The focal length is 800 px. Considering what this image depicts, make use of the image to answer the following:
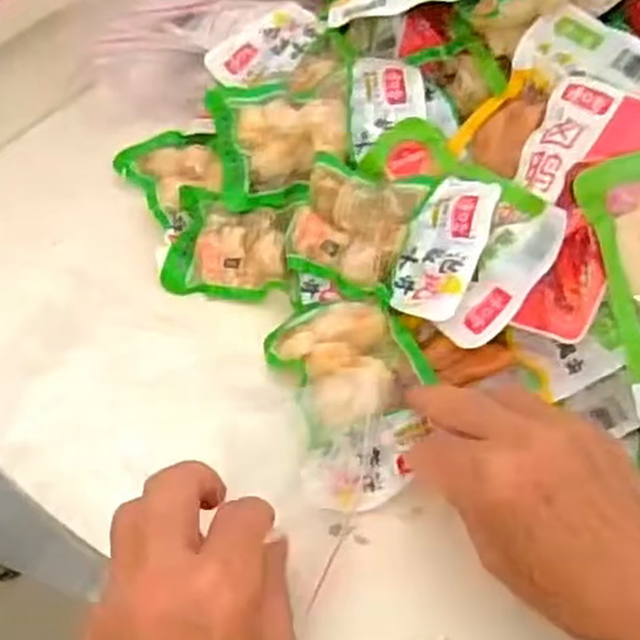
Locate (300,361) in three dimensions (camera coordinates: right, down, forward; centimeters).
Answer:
(-1.0, 2.3, 41.1)

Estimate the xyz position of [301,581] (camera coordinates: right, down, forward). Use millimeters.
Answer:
(-8, 116, 343)

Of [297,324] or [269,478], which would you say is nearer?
[269,478]

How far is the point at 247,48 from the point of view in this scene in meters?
0.521

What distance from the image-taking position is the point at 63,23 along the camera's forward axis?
0.542 meters

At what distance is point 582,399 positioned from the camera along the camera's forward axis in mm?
392

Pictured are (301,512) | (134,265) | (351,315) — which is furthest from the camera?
(134,265)

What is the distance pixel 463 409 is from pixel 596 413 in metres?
0.082

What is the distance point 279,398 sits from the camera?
392 millimetres

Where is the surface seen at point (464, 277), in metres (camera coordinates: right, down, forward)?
(0.072, -0.020, 0.406)

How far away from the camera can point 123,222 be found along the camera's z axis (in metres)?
0.523

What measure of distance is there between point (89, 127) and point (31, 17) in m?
0.072

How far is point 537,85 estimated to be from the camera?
0.449 meters

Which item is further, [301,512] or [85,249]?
[85,249]

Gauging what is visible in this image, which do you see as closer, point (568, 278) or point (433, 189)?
point (568, 278)

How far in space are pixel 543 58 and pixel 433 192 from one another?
0.095 metres

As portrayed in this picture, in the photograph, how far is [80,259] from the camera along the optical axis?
49.4cm

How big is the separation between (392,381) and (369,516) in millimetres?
70

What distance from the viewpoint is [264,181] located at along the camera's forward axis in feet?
1.593

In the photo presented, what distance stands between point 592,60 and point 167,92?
27.4 cm

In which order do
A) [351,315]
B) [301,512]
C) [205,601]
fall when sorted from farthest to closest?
[351,315] > [301,512] > [205,601]

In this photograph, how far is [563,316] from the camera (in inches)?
15.39

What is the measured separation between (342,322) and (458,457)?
13.1 centimetres
